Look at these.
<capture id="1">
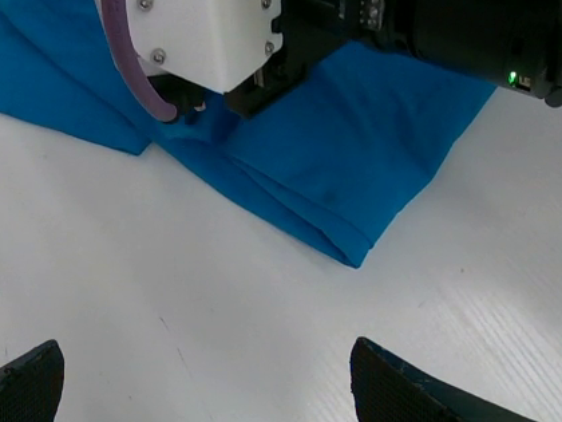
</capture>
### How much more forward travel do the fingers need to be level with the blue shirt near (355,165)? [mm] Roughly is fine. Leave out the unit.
212

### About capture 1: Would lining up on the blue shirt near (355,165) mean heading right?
Yes.

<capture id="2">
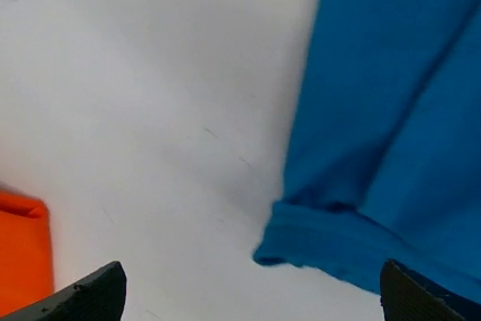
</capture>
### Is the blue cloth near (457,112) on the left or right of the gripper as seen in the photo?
right

